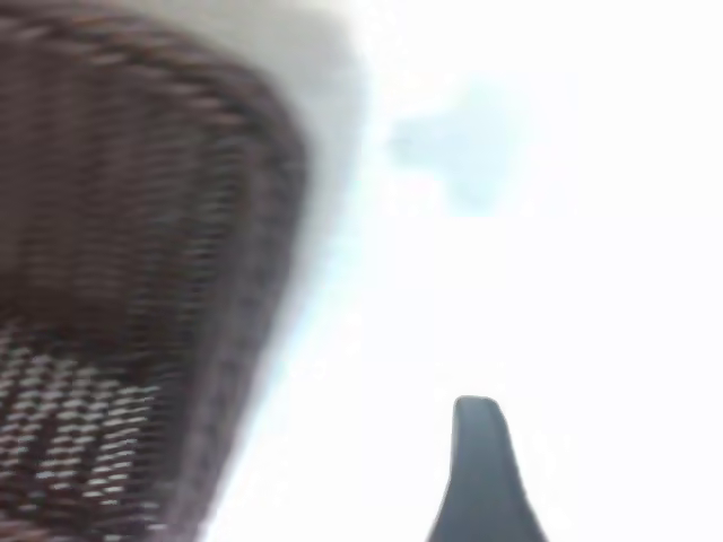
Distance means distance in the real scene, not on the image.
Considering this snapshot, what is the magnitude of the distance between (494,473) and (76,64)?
0.802 ft

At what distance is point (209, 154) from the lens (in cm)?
28.4

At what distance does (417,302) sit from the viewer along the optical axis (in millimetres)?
323

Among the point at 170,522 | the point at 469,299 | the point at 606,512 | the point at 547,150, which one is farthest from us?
the point at 606,512

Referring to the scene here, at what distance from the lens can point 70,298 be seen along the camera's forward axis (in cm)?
31.6

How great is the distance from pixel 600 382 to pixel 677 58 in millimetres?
150

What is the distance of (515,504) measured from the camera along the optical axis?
9.1 centimetres

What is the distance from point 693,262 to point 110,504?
0.860ft

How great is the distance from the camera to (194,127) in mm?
279

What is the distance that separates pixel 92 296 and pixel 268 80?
127mm

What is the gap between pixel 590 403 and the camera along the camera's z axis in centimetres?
33.7

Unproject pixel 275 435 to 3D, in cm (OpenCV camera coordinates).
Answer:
(-4.2, 8.3, 36.0)

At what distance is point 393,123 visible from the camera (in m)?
0.289

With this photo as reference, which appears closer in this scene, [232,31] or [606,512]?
[232,31]

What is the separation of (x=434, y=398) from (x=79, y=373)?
0.167 meters

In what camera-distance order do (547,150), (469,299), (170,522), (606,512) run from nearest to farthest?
(170,522) → (547,150) → (469,299) → (606,512)

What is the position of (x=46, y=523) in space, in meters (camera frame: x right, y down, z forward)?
(-0.117, 0.094, 0.263)

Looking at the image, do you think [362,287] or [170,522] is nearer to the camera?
[170,522]

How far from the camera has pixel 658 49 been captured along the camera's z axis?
0.267m

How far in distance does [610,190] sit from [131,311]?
0.715 feet

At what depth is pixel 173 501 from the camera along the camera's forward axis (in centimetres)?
26.0

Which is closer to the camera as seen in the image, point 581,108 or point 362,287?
point 581,108

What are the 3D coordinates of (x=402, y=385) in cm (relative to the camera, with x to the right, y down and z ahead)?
(2.4, 5.4, 34.2)
